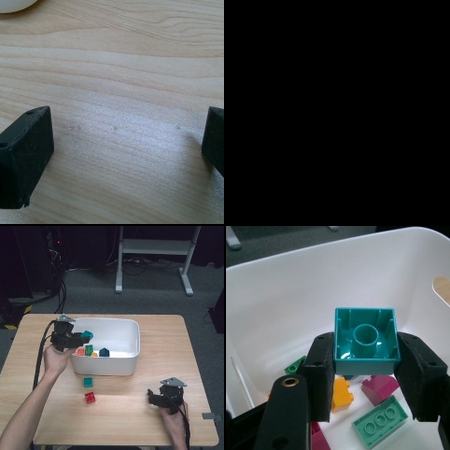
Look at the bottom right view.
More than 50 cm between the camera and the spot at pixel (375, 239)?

No.

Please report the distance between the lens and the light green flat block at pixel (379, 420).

23.7 cm.

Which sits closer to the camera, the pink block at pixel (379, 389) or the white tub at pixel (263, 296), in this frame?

The white tub.

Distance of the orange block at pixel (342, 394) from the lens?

22.0 cm.

